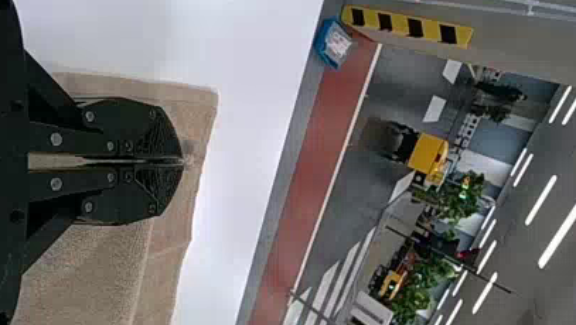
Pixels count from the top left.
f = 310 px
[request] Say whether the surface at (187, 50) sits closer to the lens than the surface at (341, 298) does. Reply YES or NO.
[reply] YES.
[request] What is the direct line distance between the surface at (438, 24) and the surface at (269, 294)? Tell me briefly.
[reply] Roughly 2.71m.
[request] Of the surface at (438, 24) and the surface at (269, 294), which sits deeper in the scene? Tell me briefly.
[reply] The surface at (269, 294) is the more distant one.
